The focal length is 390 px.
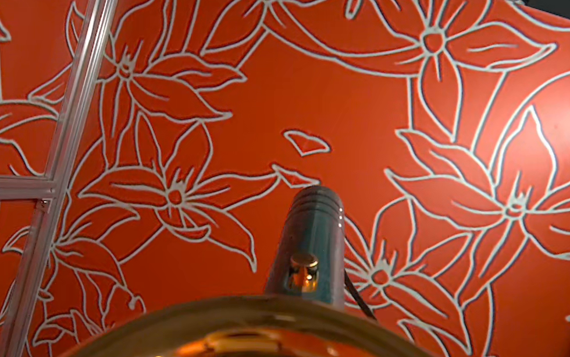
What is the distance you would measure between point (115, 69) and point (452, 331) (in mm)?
774

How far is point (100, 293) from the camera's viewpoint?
73.9 cm

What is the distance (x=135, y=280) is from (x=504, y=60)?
0.753m

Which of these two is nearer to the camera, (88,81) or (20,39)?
(20,39)

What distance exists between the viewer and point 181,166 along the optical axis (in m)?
0.740

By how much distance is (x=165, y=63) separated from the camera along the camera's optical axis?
0.748 m

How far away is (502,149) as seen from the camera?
0.716 metres

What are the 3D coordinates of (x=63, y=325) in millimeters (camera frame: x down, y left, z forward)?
(286, 463, 739)

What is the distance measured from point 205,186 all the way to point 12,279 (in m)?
0.418

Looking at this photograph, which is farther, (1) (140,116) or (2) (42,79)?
(1) (140,116)

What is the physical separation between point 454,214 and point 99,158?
26.26 inches

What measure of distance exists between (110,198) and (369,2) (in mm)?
581

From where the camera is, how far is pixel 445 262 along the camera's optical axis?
0.714 metres

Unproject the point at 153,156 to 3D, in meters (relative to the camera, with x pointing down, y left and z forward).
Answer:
(-0.036, 0.257, 0.743)

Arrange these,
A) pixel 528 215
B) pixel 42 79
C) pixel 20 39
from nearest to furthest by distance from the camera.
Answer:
pixel 20 39, pixel 42 79, pixel 528 215

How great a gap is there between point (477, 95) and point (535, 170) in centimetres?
15.3

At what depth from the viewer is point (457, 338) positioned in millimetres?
708

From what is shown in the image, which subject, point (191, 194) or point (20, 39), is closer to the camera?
point (20, 39)

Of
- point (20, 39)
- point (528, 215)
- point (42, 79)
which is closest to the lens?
point (20, 39)

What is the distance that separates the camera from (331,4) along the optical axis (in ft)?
2.417

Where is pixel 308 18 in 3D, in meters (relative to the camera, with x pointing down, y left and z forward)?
(-0.258, -0.035, 0.738)

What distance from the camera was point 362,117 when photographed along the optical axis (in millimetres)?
727

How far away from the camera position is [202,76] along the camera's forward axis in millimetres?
744
